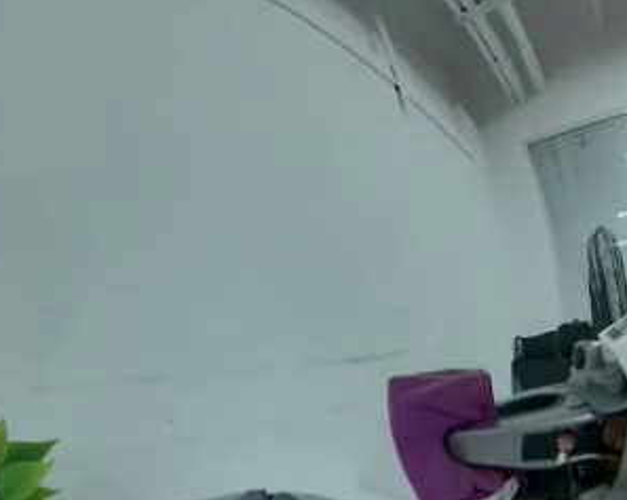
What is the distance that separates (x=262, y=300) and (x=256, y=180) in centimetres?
24.8

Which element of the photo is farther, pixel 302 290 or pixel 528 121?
pixel 528 121

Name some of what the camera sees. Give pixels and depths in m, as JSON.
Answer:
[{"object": "cloth", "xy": [442, 435], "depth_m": 0.190}]

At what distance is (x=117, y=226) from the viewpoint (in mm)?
426

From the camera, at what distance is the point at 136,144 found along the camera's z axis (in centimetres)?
48.9

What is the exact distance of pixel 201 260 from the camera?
507mm

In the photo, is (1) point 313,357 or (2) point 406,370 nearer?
(1) point 313,357

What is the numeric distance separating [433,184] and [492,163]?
140.7 centimetres

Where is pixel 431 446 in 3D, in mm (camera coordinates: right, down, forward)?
(87, 132, 190)

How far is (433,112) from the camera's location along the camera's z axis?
5.571 feet

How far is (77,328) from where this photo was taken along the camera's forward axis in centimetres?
34.2

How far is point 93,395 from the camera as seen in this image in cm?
32.6

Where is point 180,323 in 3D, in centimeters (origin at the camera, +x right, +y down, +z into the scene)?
(-20.1, 10.6, 44.6)

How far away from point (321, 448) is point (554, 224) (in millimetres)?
2346

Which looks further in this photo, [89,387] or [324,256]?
[324,256]

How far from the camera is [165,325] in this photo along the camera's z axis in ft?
1.406

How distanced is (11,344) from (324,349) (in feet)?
1.782

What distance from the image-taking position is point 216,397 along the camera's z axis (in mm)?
444
